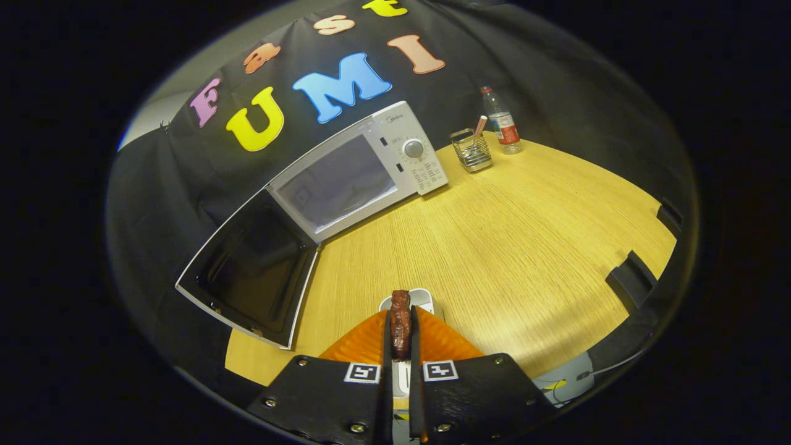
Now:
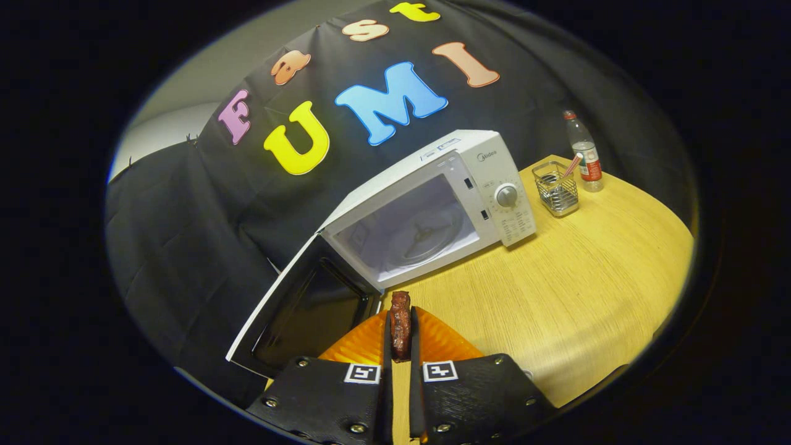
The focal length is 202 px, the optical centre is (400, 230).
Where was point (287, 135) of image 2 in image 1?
[248, 116]
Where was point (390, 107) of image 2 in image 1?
[339, 91]
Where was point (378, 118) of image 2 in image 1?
[328, 100]
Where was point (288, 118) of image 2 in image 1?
[250, 102]
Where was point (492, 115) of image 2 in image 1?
[431, 97]
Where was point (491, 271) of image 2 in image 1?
[407, 216]
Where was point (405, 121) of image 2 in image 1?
[351, 102]
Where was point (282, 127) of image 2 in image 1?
[244, 110]
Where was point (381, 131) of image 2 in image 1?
[329, 111]
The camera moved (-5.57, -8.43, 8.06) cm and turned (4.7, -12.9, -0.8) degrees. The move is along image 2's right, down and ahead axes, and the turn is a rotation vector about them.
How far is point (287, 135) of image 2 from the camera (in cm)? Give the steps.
Match in image 1: (248, 116)
Lens distortion: too large to triangulate
Estimated depth: about 65.7 cm
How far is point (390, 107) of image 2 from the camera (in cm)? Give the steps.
Match in image 1: (339, 91)
Lens distortion: too large to triangulate
Estimated depth: about 60.0 cm
